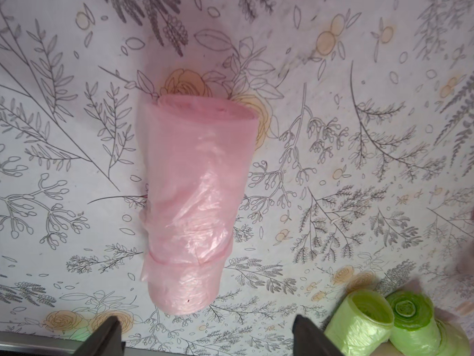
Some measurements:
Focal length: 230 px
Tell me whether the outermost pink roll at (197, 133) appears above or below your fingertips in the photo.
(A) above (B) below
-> (A)
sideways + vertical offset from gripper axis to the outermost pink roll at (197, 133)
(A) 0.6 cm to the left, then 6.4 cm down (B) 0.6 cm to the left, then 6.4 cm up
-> (B)
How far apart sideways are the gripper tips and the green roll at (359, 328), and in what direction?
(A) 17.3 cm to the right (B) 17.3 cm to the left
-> (A)
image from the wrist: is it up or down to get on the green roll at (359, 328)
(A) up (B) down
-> (B)
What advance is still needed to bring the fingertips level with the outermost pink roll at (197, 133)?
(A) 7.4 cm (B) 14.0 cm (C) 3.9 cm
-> (C)
